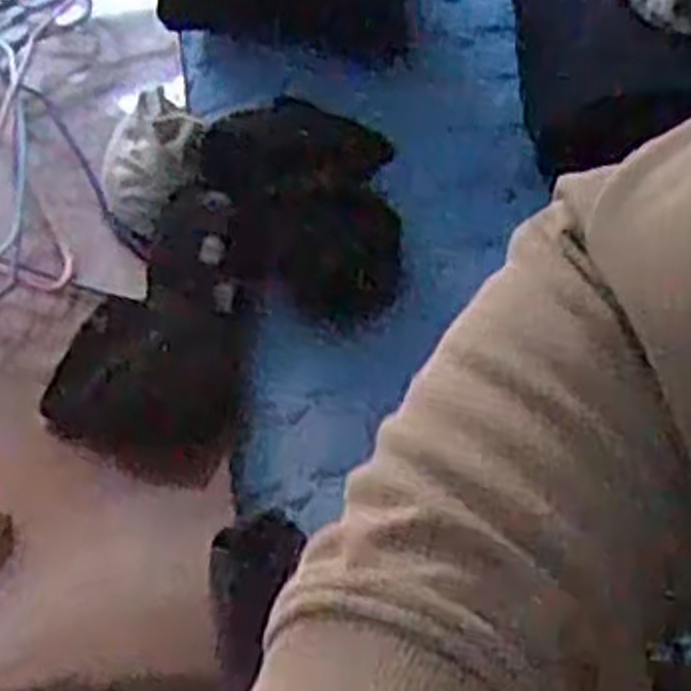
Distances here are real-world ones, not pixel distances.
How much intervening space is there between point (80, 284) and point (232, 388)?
0.433 feet

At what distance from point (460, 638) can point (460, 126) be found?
1.756ft

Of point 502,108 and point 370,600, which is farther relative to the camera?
point 502,108

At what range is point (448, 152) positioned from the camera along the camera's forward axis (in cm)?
75.4

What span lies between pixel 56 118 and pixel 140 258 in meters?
0.143

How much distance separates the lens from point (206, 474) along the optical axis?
65.6 centimetres

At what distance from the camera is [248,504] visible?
25.69 inches

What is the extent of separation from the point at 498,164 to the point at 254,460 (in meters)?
0.244

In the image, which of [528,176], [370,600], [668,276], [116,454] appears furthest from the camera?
[528,176]

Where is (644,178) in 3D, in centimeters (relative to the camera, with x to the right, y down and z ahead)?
(8.3, -4.6, 33.8)

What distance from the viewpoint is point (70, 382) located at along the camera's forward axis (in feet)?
2.146

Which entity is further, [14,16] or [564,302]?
[14,16]

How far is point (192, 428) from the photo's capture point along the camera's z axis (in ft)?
2.154

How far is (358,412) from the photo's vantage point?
650mm

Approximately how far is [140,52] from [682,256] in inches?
24.39

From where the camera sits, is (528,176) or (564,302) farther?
(528,176)

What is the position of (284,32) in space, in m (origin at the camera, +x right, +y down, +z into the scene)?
(-0.041, -0.208, 0.813)

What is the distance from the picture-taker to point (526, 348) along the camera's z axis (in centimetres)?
33.0

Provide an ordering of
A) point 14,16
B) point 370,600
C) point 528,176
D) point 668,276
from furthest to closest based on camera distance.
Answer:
point 14,16 > point 528,176 > point 668,276 > point 370,600

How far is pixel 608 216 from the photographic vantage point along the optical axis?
1.111ft

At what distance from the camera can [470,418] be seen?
0.322m

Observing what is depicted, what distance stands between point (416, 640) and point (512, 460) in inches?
2.10

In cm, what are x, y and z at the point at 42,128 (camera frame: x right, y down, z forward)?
(-19.5, -14.0, 79.8)
